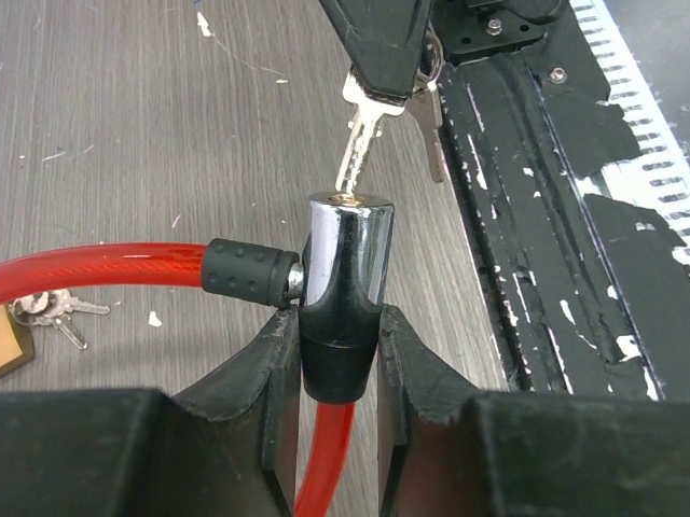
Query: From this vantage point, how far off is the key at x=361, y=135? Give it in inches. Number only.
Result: 5.2
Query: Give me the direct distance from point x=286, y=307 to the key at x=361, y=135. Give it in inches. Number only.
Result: 2.1
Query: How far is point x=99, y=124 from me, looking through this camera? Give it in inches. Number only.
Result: 13.1
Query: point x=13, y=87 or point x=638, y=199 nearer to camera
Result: point x=638, y=199
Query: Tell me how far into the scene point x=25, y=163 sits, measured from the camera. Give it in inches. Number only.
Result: 12.9
